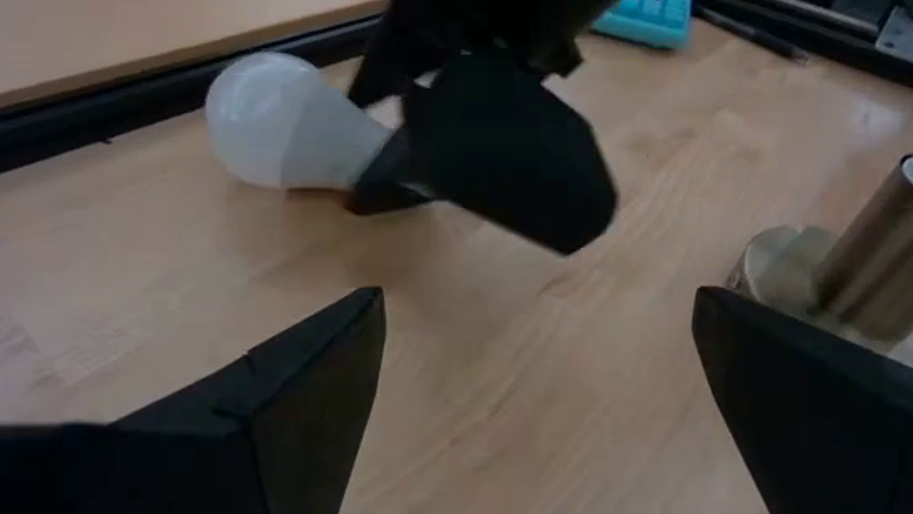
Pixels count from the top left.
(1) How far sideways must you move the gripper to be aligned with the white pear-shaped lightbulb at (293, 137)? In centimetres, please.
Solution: left by 9.4 cm
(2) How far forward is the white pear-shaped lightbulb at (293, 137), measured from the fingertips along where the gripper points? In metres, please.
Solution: approx. 0.128 m
